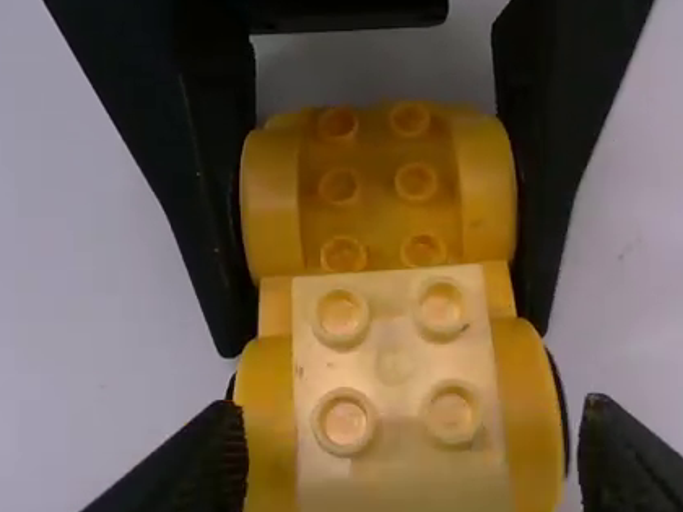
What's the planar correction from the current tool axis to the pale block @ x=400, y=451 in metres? Left: 0.002m, down: 0.004m
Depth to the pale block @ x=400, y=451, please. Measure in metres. 0.097m
